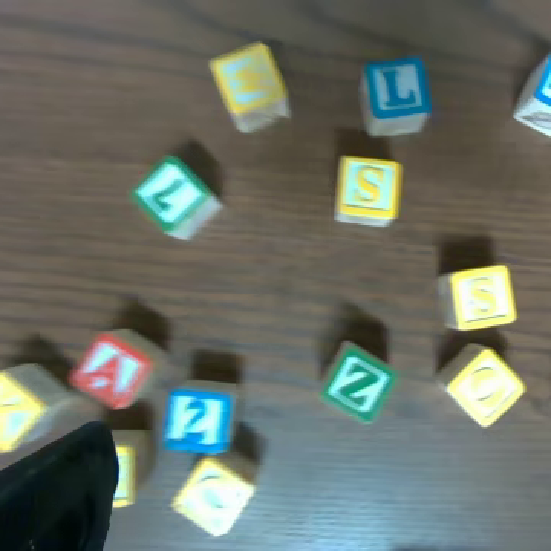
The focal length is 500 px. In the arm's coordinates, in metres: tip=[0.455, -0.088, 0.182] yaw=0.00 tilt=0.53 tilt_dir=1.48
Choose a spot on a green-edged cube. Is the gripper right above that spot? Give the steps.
Green-edged cube: pixel (361, 377)
Spot straight below the gripper: (317, 360)
Error right in the picture ≈ 0.023 m
Error up in the picture ≈ -0.006 m
Picture right, in the arm's axes = (cos(yaw), sin(yaw)) = (cos(0.00), sin(0.00)) = (1.000, 0.000)
Picture up, in the arm's axes = (-sin(yaw), cos(yaw)) = (0.000, 1.000)
Move = error right * picture right + error up * picture up = 0.023 * (1.000, 0.000) + (-0.006) * (0.000, 1.000) = (0.023, -0.006) m
New position = tip + move = (0.455, -0.088) + (0.023, -0.006) = (0.478, -0.094) m
Distance to move = sqrt(0.023^2 + (-0.006)^2) = 0.024 m
Lined up (within 0.02 m)? 0.024 >= 0.02, so no
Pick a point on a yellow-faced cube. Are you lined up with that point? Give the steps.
Yellow-faced cube: pixel (369, 176)
Spot straight below the gripper: (317, 360)
Error right in the picture ≈ 0.026 m
Error up in the picture ≈ 0.097 m
Picture right, in the arm's axes = (cos(yaw), sin(yaw)) = (cos(0.00), sin(0.00)) = (1.000, 0.000)
Picture up, in the arm's axes = (-sin(yaw), cos(yaw)) = (0.000, 1.000)
Move = error right * picture right + error up * picture up = 0.026 * (1.000, 0.000) + 0.097 * (0.000, 1.000) = (0.026, 0.097) m
New position = tip + move = (0.455, -0.088) + (0.026, 0.097) = (0.481, 0.009) m
Distance to move = sqrt(0.026^2 + 0.097^2) = 0.100 m
Lined up (within 0.02 m)? 0.100 >= 0.02, so no
